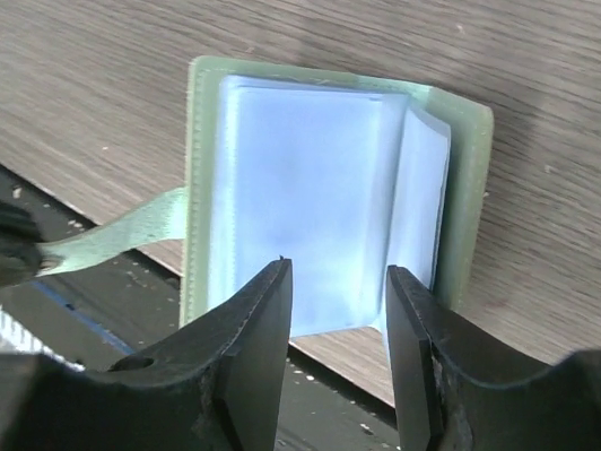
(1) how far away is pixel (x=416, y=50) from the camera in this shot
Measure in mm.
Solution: 176 millimeters
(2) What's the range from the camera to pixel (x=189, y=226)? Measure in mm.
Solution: 168 millimeters
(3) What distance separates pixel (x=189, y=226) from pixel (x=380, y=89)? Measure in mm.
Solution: 82 millimeters
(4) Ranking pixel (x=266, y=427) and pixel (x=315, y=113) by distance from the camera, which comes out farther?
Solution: pixel (x=315, y=113)
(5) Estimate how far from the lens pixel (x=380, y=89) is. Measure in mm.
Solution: 172 millimeters
